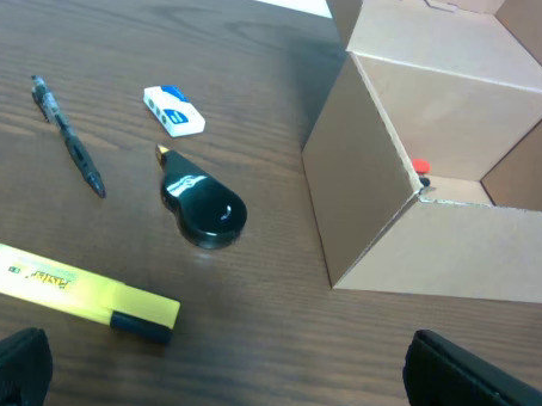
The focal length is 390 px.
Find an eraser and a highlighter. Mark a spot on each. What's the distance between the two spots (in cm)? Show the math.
Eraser: at (178, 116), depth ≈ 31.5 cm
Highlighter: at (5, 269), depth ≈ 20.6 cm
Difference across the image ≈ 13.5 cm
Depth difference = 31.5 - 20.6 = 10.9 cm
Distance = √(difference across the image² + depth difference²) = √(13.5² + 10.9²) = 17.4 cm
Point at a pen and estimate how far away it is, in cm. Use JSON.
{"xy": [39, 92], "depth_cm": 30.9}
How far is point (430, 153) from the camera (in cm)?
34.5
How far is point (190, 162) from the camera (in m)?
0.287
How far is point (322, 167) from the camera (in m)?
0.297
